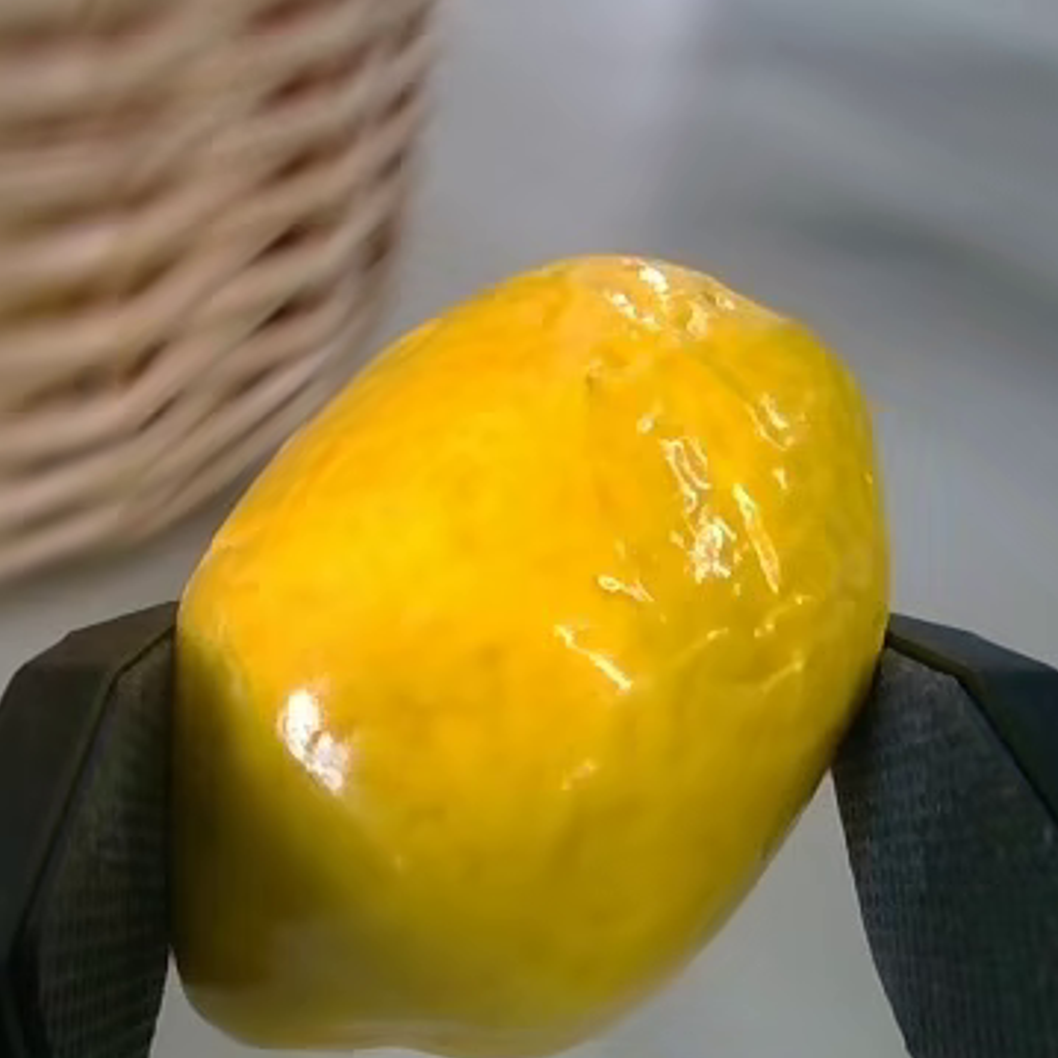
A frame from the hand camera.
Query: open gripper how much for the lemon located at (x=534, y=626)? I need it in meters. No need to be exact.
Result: The physical width of the lemon located at (x=534, y=626) comes out to 0.05 meters.
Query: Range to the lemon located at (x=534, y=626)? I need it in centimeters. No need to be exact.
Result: The lemon located at (x=534, y=626) sits 7 centimeters from the camera.
